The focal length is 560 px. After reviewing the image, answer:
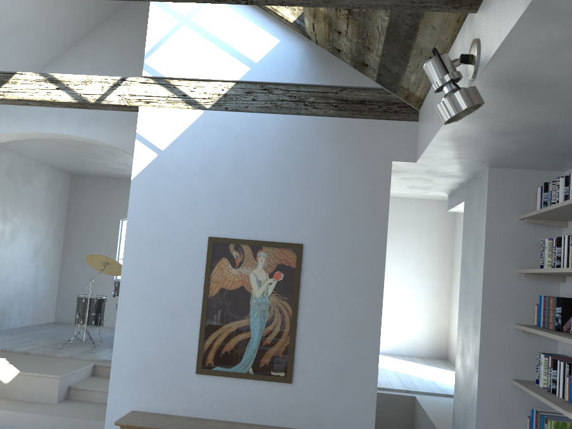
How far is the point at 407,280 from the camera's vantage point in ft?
34.4

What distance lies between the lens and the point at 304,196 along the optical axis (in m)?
4.33

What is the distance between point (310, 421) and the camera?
4.14m

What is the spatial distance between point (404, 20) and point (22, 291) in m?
8.81

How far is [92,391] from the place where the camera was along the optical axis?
6.58 m

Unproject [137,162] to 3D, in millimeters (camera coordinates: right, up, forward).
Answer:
(-1183, 416, 4473)

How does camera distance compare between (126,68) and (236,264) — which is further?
(126,68)

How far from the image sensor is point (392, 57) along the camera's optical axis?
3764 millimetres

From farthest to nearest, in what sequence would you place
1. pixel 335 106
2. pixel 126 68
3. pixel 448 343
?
pixel 448 343, pixel 126 68, pixel 335 106

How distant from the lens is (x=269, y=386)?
419 centimetres

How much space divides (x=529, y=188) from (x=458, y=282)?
591cm

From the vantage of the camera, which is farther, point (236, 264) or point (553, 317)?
point (236, 264)

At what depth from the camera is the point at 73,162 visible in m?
9.74

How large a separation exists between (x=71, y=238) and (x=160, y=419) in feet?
25.8

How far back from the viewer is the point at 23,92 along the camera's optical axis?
4651mm

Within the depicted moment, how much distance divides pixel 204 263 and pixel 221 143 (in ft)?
3.11

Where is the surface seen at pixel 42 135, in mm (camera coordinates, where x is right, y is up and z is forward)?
(-2640, 854, 6088)

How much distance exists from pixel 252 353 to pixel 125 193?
7.66 m

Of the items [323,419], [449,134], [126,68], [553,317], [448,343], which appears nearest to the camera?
[449,134]

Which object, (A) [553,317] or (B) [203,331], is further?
(B) [203,331]

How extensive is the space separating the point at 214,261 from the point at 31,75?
2193mm

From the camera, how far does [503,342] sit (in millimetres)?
4081

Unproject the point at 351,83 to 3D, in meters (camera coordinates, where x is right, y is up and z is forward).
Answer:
(0.51, 1.02, 4.39)
